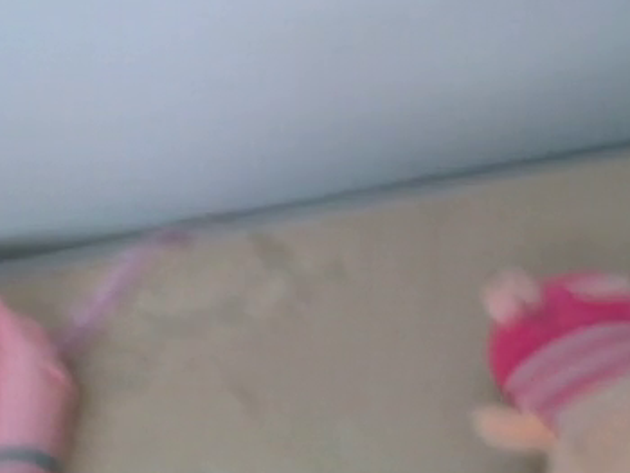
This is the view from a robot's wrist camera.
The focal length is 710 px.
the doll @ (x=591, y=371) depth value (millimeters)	334
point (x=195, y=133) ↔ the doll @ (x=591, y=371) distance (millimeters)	320
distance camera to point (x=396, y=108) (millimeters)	508
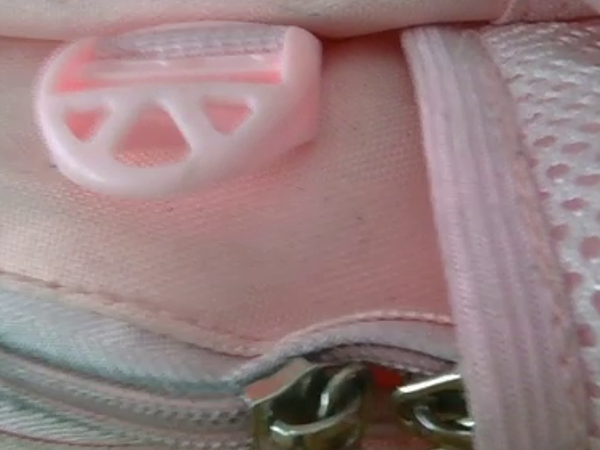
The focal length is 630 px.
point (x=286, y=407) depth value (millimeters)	71
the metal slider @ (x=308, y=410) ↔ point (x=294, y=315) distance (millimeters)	11
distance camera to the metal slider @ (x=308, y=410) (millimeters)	71
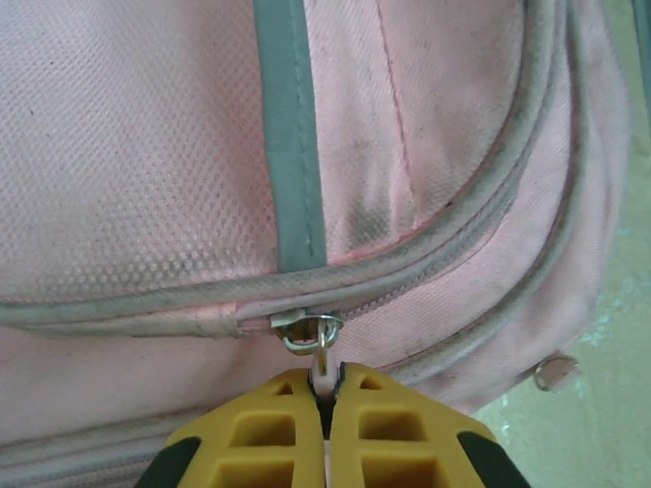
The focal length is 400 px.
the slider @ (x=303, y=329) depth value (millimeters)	92
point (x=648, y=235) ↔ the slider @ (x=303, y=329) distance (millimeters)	238
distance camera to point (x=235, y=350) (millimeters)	101
